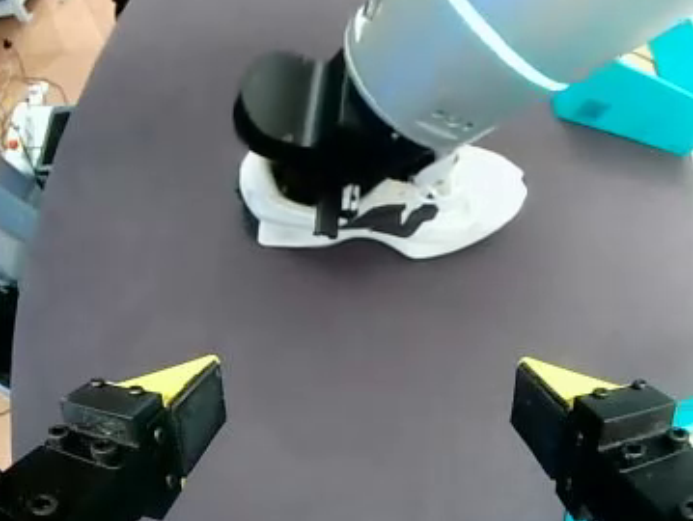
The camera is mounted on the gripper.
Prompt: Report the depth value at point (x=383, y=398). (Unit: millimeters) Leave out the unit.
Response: 383

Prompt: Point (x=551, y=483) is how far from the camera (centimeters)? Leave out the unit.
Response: 37.6

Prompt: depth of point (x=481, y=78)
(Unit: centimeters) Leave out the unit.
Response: 14.2

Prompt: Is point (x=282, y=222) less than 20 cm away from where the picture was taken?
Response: No.

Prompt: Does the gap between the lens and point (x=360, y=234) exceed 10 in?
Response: Yes.

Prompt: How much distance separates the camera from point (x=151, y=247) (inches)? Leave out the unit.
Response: 15.3

